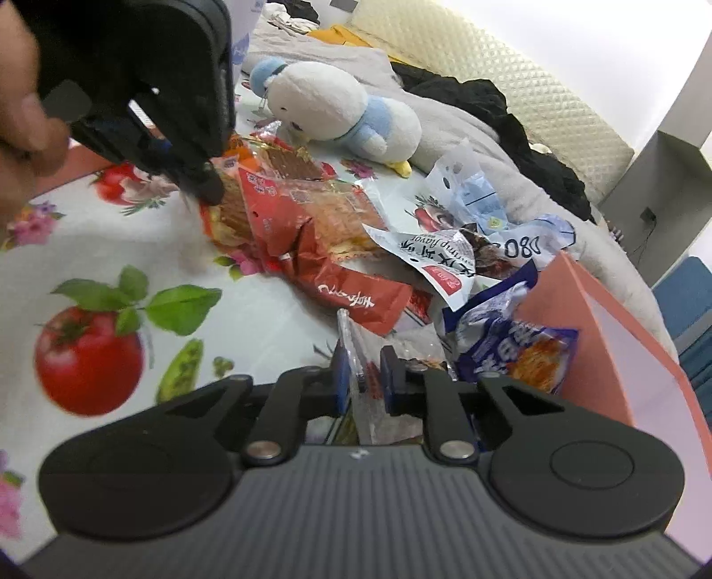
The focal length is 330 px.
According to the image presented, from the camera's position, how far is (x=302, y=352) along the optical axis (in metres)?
0.206

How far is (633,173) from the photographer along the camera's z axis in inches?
55.45

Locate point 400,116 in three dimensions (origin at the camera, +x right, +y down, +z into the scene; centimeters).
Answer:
(5.5, -22.3, 42.5)

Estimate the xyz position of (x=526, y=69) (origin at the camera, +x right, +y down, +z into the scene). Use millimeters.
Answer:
(897, -1124, 1375)

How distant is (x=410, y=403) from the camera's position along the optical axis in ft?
0.304

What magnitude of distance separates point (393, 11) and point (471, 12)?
17.53 inches

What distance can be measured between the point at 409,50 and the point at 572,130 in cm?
101.1

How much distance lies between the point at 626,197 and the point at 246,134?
2.107 metres

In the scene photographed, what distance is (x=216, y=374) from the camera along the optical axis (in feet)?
0.543

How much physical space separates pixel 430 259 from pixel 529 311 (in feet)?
0.340

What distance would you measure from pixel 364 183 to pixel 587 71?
187.3 cm

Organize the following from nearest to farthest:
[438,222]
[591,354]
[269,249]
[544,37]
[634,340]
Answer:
[591,354]
[269,249]
[634,340]
[438,222]
[544,37]

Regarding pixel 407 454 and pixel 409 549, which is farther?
pixel 407 454

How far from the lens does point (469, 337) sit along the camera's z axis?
0.229 metres

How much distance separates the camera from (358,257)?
30.3cm

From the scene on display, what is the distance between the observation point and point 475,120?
691mm

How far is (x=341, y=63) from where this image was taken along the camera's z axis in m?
0.731

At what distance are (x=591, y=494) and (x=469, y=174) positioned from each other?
20.96 inches

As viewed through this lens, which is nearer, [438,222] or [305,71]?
[305,71]

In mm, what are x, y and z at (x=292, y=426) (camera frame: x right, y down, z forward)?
(-15, 33, 65)

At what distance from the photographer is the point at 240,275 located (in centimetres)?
22.5

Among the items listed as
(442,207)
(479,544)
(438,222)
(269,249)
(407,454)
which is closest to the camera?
(479,544)

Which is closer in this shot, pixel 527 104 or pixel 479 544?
pixel 479 544
